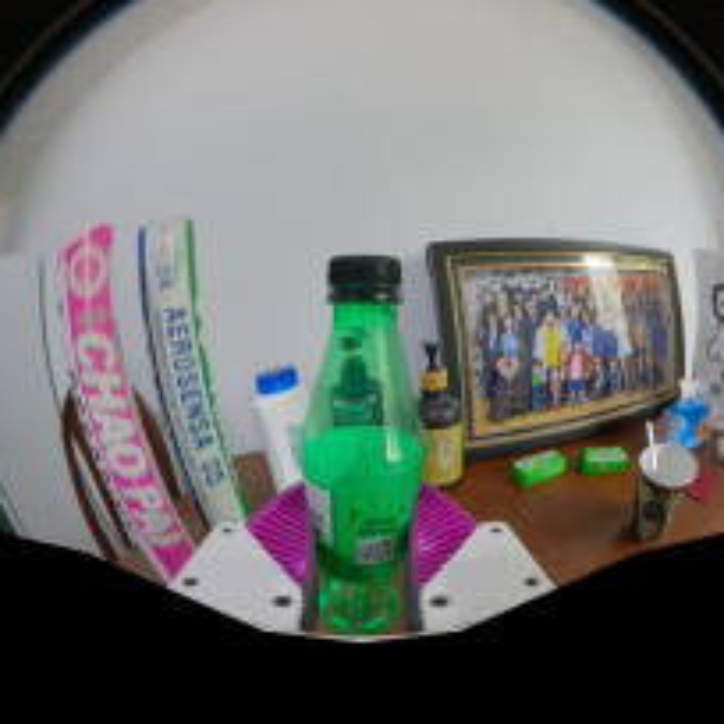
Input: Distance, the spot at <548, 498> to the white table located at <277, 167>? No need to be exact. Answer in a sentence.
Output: No white table in view, so I can't say.
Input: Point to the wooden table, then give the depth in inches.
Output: <569, 516>, 11 in
